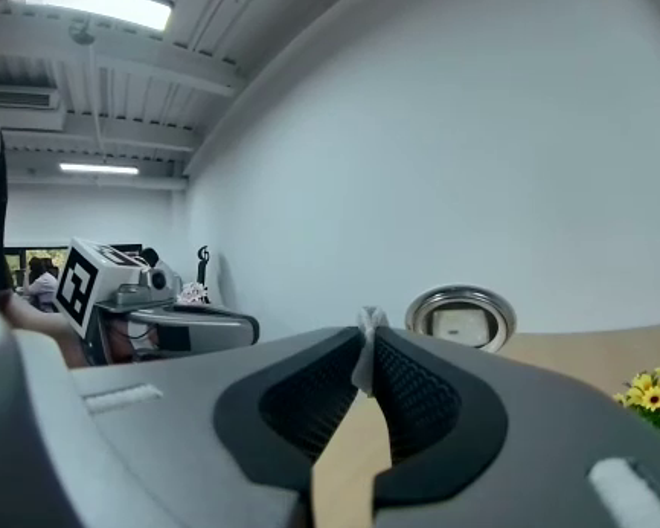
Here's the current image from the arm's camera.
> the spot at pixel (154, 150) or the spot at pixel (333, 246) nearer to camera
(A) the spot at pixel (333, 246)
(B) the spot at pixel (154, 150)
(A) the spot at pixel (333, 246)
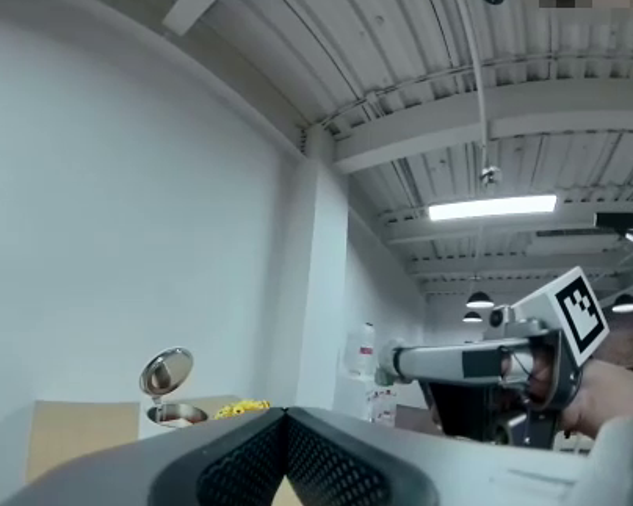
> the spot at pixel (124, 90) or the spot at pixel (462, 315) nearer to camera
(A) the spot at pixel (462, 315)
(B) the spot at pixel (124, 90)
(B) the spot at pixel (124, 90)
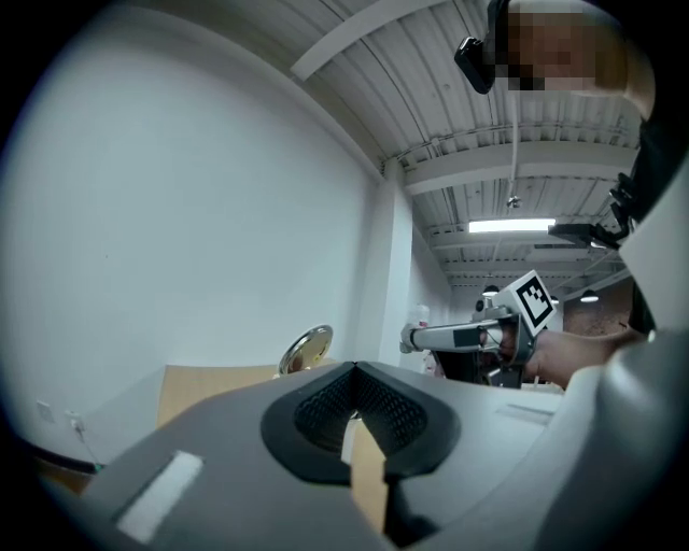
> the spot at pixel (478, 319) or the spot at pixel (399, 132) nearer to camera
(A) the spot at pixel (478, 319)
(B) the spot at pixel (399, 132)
(A) the spot at pixel (478, 319)
